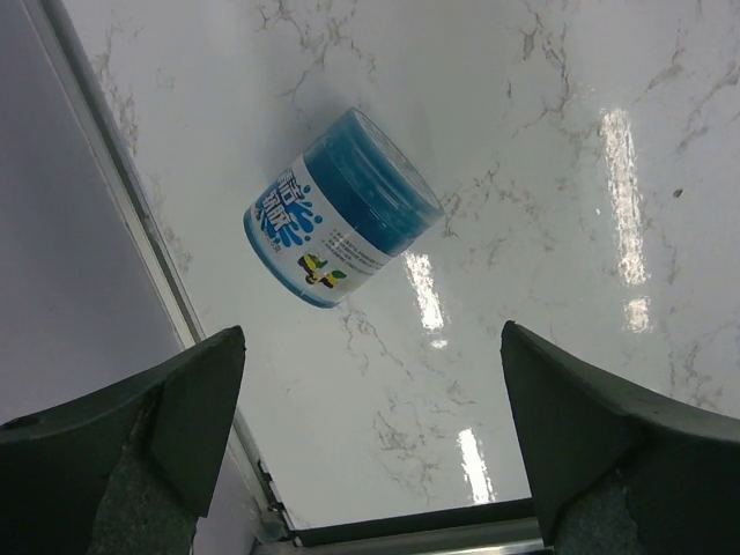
How far does the arm still need to advance before the fingertips are even with the blue tape roll at pixel (x=341, y=208)?
[a] 4.0 cm [b] 5.9 cm
b
Sideways move to line up with the blue tape roll at pixel (x=341, y=208), please. Give it in centimeters.
left by 1.2 cm
